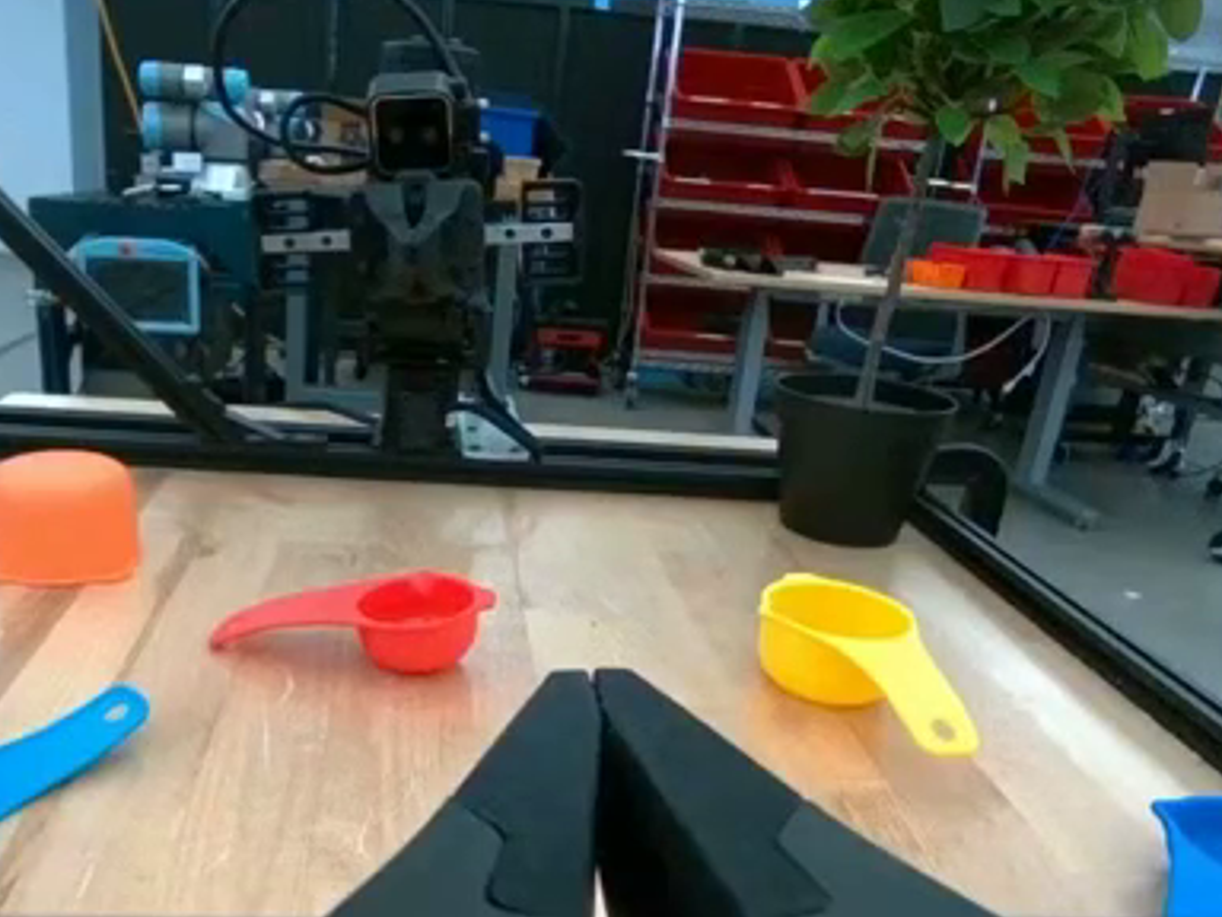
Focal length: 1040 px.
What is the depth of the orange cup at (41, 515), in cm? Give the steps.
Physical size ≈ 6.7 cm
Endpoints: (41, 453), (41, 584)
Size in pixels = 584 - 453 = 131 px
Distance = focal length × physical size / size in pixels = 1040 × 6.7 / 131 = 53.2 cm
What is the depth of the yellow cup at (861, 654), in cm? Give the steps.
Physical size ≈ 8.8 cm
Endpoints: (762, 612), (955, 694)
Size in pixels = √((955 - 762)² + (694 - 612)²) = 210 px
Distance = focal length × physical size / size in pixels = 1040 × 8.8 / 210 = 43.6 cm
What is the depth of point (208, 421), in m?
0.719
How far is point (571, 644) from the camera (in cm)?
51.4
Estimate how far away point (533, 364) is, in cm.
442.3
